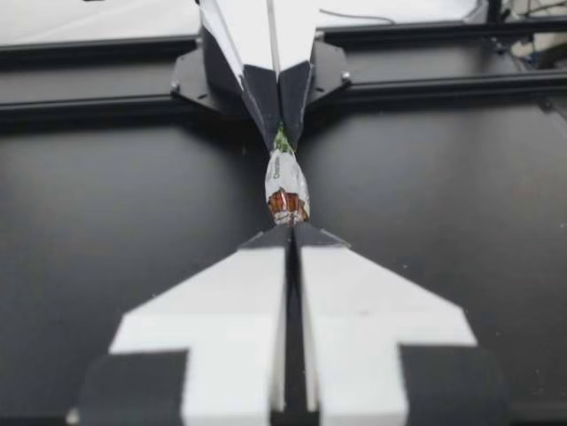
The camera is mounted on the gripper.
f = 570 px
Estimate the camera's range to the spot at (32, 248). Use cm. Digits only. 45.8
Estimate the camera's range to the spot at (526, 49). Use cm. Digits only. 73.1
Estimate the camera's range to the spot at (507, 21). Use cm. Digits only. 74.8
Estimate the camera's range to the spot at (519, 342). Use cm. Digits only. 37.0
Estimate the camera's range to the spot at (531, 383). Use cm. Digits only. 34.7
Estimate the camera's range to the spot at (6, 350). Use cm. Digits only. 38.2
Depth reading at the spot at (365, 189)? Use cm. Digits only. 50.1
